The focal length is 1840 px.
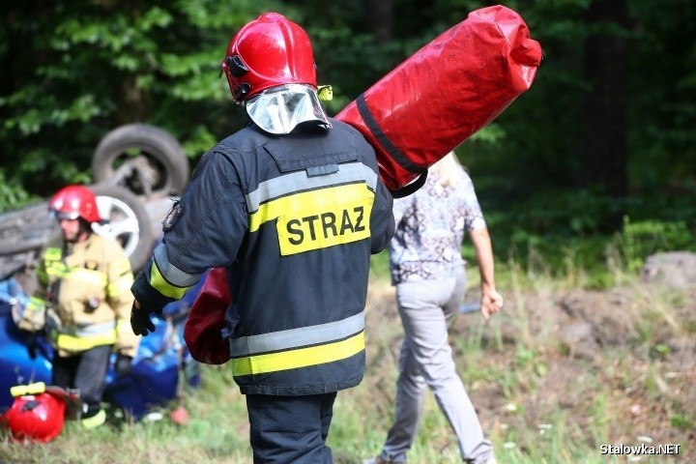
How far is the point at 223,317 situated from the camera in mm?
6734

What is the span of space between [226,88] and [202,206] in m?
13.6

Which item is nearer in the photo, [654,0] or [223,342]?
[223,342]

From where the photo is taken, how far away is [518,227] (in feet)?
68.1

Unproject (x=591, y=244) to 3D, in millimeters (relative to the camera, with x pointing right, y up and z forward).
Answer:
(2557, -127, 19391)

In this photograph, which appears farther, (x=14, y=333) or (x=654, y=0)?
(x=654, y=0)

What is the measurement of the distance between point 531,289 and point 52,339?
17.4 feet

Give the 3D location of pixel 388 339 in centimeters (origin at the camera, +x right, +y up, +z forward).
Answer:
(31, -84, 1437)

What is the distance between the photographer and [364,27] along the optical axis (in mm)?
30297

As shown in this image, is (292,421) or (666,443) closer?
(292,421)

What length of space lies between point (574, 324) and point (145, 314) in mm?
7748

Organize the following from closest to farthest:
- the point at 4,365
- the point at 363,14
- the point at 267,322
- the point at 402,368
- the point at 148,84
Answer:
1. the point at 267,322
2. the point at 402,368
3. the point at 4,365
4. the point at 148,84
5. the point at 363,14

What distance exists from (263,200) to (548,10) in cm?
1395

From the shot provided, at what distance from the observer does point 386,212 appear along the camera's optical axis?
22.1ft

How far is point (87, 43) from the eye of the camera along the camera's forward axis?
20062 millimetres

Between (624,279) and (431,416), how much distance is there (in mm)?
4007

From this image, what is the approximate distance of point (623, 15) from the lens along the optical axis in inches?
869

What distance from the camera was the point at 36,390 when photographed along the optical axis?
36.3 feet

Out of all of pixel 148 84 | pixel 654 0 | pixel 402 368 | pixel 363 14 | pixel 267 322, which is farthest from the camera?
pixel 363 14

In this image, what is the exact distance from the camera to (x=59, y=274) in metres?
11.5

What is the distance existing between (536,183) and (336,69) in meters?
7.27

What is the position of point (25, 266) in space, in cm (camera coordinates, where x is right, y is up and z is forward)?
(-243, -26, 1389)

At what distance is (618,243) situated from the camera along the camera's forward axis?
18734mm
